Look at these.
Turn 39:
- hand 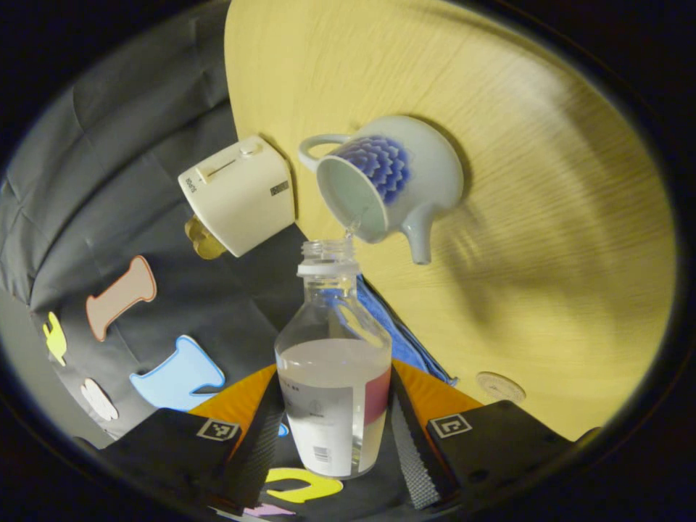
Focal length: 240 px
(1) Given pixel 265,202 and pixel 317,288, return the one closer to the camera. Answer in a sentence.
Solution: Pixel 317,288 sits closer.
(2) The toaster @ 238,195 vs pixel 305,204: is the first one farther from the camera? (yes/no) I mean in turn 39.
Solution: no
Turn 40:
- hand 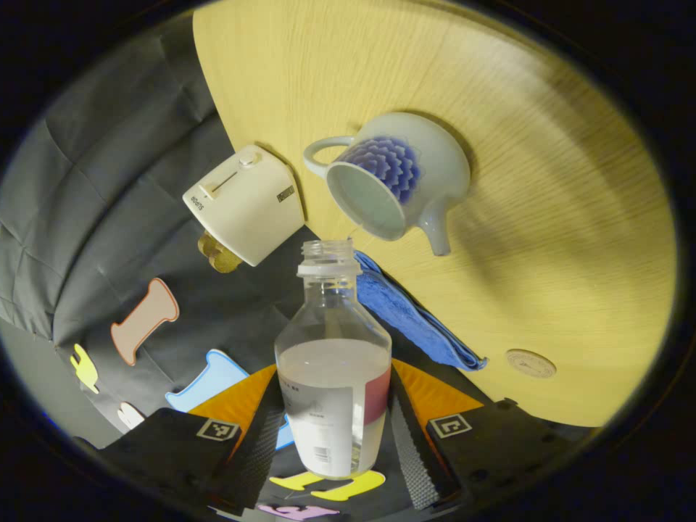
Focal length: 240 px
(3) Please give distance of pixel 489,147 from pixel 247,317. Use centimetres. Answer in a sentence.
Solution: They're about 55.0 cm apart.
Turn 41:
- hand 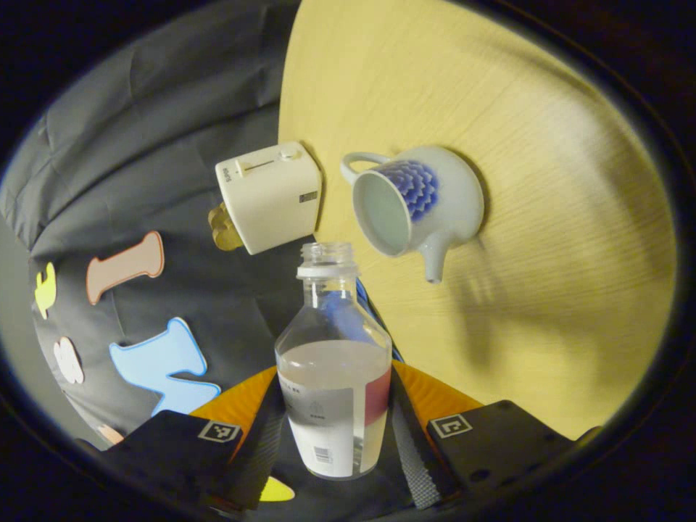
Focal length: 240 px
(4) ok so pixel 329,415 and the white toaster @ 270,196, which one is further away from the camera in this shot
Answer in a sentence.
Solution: The more distant is the white toaster @ 270,196.
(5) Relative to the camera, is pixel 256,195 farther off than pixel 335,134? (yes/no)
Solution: yes
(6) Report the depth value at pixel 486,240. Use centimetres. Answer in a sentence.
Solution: That's 16.5 cm.
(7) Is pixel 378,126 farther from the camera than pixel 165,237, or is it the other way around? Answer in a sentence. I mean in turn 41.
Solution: Pixel 165,237 is the more distant one.
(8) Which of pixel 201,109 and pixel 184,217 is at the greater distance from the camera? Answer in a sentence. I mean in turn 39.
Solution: Pixel 184,217 is the more distant one.
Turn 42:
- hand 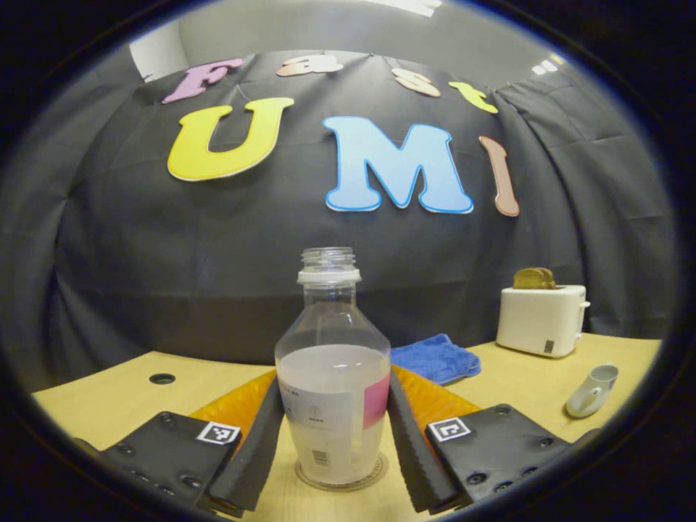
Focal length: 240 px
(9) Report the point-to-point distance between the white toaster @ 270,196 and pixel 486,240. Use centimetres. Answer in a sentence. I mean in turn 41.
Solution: I get 29.2 cm.
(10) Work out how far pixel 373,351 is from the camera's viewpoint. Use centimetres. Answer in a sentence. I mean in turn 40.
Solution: Pixel 373,351 sits about 11.1 cm away.
